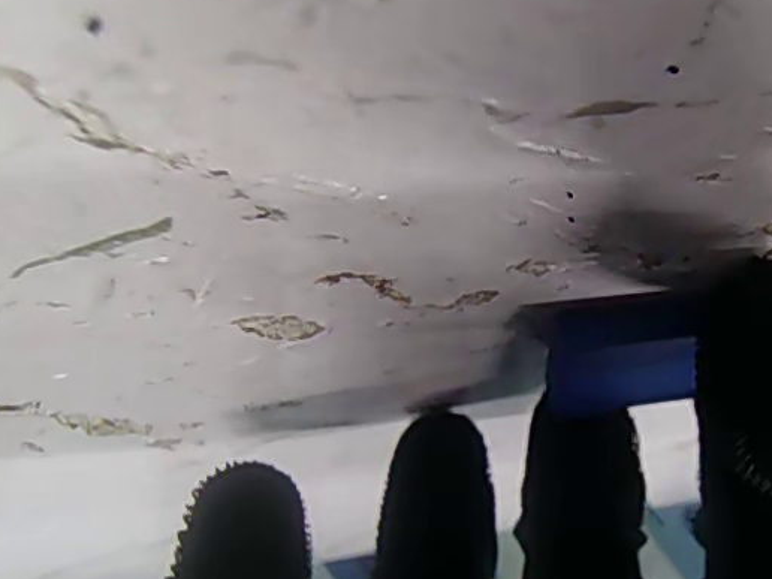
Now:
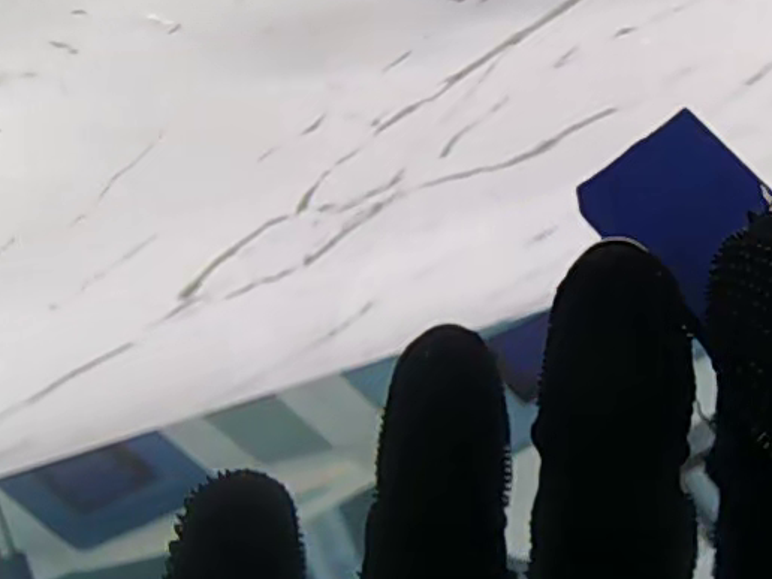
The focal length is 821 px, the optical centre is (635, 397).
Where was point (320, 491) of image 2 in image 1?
out of view
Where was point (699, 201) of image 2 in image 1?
moved
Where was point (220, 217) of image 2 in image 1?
out of view
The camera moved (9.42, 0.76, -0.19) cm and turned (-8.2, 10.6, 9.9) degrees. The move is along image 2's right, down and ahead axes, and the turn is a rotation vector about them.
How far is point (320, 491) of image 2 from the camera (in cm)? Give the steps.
Match in image 1: out of view, so can't triangulate
Depth ≈ 52.0 cm
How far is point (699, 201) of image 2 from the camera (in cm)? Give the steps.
Match in image 1: it moved, so can't triangulate
Depth ≈ 10.7 cm
